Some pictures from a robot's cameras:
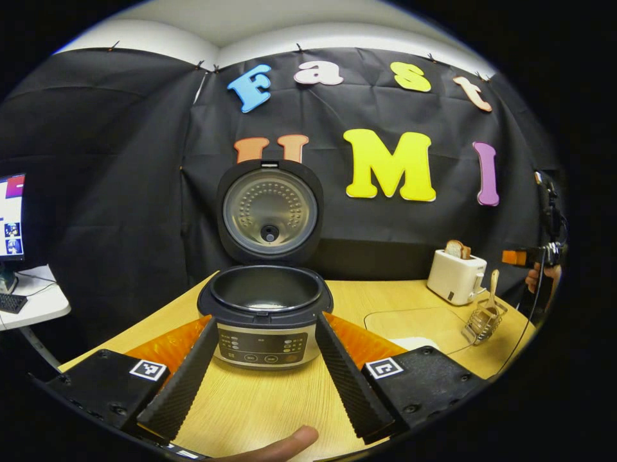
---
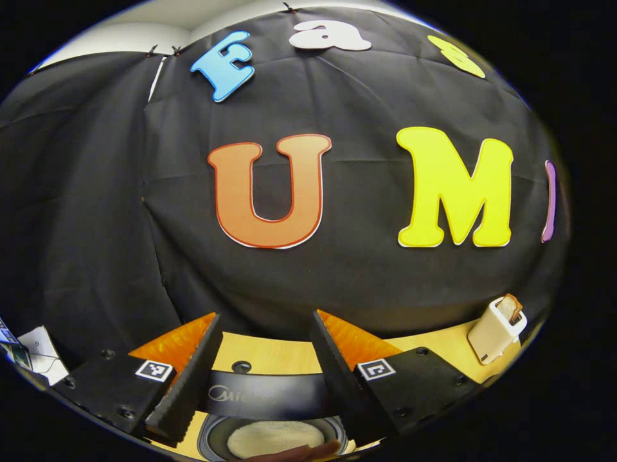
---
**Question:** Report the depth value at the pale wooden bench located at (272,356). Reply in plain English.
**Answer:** It's roughly 467 mm from the lens.

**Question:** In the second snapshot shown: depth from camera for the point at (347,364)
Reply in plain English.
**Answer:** About 77 mm from the camera.

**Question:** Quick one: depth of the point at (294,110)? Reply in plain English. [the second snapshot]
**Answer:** 406 mm from the camera.

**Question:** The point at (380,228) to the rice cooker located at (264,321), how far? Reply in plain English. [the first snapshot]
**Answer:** About 576 mm.

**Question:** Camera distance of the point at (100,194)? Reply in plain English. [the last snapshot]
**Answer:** Estimated at 353 mm.

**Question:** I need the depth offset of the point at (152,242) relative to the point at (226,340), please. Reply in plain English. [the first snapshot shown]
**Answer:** About 449 mm further away.

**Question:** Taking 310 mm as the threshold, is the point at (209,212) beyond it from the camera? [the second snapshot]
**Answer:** Yes

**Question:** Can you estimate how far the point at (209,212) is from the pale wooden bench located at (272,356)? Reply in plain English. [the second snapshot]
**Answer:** Approximately 491 mm.

